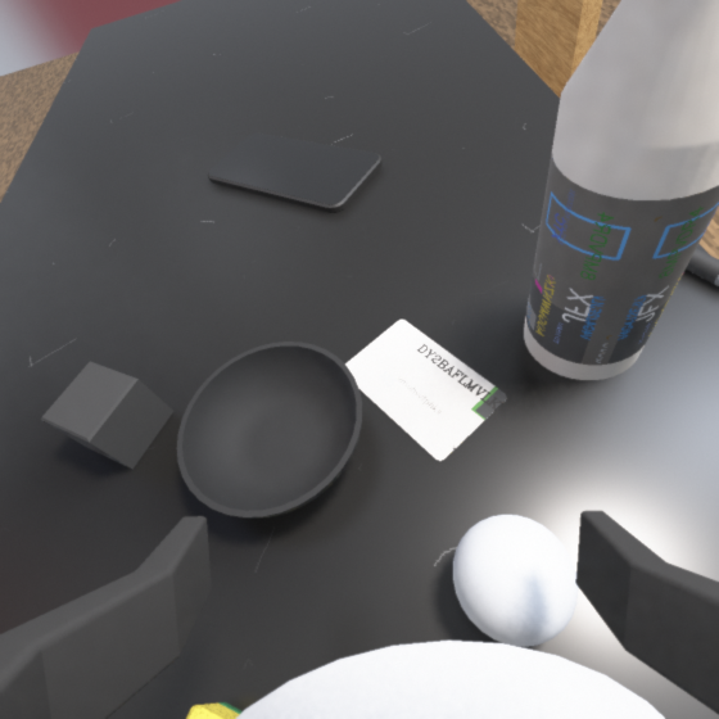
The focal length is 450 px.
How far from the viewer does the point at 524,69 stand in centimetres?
44.5

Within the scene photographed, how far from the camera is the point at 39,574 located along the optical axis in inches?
9.65

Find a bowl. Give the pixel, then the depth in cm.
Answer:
[270,430], 26.3 cm

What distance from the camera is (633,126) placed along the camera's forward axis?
140 mm

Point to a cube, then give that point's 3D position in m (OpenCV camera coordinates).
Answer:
[109,414], at (-0.136, 0.030, 0.247)

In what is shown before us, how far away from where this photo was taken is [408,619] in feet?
0.65

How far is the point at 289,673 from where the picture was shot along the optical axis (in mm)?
197

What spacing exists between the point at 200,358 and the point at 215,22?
0.67 m

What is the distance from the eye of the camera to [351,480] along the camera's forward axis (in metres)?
0.24

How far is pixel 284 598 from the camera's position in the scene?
214mm

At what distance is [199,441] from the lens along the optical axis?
0.25m

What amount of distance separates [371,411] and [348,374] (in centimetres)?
3.3

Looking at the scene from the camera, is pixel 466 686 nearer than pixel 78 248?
Yes

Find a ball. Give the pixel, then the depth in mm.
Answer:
(515, 580), 159 mm

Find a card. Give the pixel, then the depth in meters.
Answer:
(424, 388), 0.263 meters

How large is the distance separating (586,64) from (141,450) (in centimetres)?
28.4

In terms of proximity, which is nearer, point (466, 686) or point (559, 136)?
point (466, 686)

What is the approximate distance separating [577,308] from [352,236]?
19.4 cm

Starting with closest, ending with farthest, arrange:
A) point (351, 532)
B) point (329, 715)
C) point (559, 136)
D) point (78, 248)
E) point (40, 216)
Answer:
1. point (329, 715)
2. point (559, 136)
3. point (351, 532)
4. point (78, 248)
5. point (40, 216)

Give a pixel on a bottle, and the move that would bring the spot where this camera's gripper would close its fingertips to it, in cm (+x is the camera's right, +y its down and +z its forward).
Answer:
(625, 186), offset (8.0, -11.4, 2.3)

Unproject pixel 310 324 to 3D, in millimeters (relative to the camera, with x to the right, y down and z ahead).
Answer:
(-34, -24, 310)

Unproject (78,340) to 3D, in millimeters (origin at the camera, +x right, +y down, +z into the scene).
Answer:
(-215, -14, 347)
